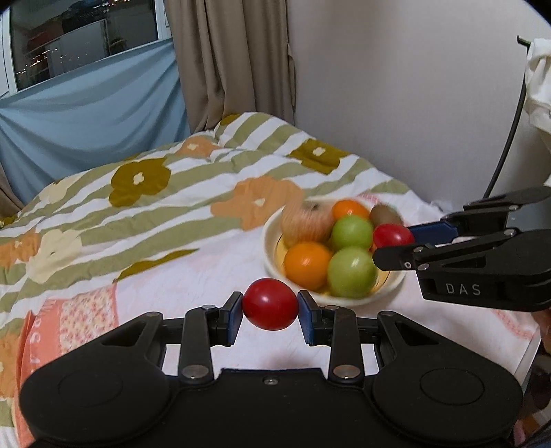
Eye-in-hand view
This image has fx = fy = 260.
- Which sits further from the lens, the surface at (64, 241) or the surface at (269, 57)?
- the surface at (269, 57)
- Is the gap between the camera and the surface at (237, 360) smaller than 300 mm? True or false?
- true
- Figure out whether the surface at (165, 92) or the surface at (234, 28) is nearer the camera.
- the surface at (234, 28)
